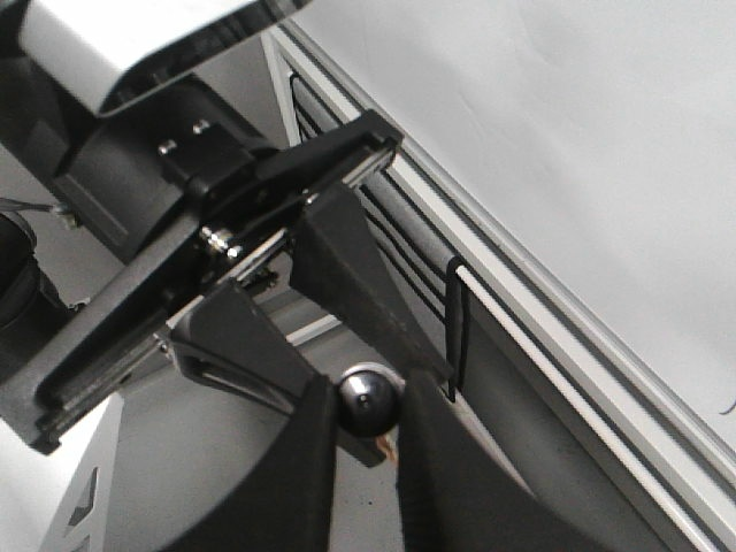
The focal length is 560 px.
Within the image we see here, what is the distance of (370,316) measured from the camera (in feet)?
0.611

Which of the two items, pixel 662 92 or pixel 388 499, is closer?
pixel 662 92

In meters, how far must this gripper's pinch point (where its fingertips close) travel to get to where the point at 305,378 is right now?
0.059

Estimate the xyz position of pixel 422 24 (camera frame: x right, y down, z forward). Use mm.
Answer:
(35, -166, 393)

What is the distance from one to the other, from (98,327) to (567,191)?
0.262 m

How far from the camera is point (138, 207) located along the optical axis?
0.165 metres

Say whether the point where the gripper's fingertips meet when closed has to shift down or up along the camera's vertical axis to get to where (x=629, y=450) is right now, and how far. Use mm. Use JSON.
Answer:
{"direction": "down", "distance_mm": 99}

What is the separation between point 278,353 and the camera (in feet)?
0.560

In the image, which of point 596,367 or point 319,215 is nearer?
point 319,215

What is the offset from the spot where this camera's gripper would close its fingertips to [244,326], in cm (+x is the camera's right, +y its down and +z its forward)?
(-3.9, -1.3, 5.0)

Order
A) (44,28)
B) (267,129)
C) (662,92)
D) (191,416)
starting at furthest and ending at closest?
(191,416) → (267,129) → (662,92) → (44,28)

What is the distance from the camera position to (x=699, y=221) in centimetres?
25.3

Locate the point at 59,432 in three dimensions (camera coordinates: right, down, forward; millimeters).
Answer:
(-85, 46, 155)

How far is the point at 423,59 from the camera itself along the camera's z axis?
413 mm

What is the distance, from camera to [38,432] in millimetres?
147

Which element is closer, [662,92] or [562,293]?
[662,92]

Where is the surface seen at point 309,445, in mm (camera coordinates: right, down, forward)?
(-9, 27, 84)

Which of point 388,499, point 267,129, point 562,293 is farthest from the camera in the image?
point 388,499

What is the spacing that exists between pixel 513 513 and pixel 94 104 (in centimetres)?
13.1

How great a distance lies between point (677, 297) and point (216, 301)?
0.763 feet

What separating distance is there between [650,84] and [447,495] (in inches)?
9.14

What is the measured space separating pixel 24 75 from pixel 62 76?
3.7cm

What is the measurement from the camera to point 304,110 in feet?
2.558

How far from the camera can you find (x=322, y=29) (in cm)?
57.4

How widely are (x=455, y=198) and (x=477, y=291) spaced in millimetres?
107

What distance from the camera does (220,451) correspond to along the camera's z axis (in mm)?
1233

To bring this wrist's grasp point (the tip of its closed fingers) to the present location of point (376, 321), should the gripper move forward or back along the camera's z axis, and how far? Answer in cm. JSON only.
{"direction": "forward", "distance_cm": 6.8}
